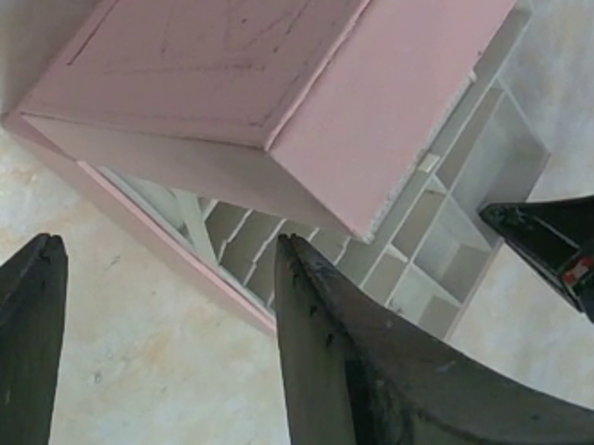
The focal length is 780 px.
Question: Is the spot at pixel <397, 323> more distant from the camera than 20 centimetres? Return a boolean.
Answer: False

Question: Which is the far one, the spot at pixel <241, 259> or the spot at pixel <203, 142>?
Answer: The spot at pixel <241, 259>

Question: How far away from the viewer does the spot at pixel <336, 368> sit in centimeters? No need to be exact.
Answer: About 10 centimetres

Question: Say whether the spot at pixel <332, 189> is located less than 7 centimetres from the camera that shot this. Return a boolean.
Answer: False

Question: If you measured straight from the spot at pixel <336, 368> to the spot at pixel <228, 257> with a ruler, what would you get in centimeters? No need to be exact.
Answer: About 30 centimetres

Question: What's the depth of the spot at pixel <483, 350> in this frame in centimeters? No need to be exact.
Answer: About 66 centimetres

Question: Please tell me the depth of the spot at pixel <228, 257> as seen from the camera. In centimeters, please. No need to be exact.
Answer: About 39 centimetres

